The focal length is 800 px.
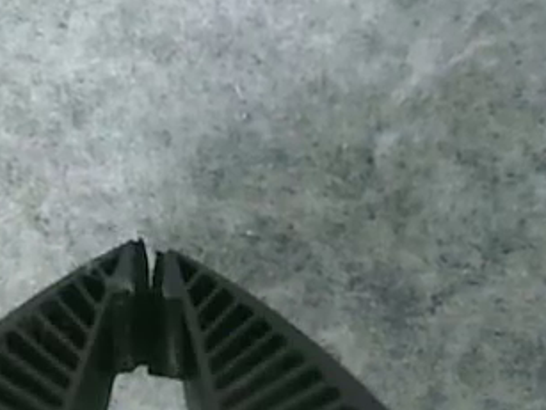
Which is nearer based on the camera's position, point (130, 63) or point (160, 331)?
point (160, 331)

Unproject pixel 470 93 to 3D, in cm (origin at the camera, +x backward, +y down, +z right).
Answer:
(-14.0, -1.9, 3.4)

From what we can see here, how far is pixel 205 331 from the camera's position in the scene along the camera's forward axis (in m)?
0.111

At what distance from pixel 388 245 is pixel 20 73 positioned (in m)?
0.073

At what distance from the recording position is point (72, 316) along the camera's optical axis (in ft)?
0.366

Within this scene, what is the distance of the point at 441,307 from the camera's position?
140 millimetres

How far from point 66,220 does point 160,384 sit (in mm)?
33

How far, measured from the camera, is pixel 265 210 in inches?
5.58

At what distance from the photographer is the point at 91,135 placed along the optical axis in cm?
14.3

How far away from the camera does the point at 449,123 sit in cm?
14.0

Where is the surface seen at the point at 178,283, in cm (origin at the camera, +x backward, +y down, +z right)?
(-12.0, 1.2, -1.4)

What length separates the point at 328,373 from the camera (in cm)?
10.0

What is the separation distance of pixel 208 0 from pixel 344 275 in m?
0.055

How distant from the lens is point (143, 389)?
0.141 meters

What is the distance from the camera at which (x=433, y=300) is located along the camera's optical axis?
0.140 meters

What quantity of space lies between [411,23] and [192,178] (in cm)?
4.7

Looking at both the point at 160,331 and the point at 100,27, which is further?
the point at 100,27

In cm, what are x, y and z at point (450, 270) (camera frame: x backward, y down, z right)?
(-14.0, 1.1, 3.0)

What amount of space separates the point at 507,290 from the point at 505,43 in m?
0.042

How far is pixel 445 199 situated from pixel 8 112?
3.14 inches
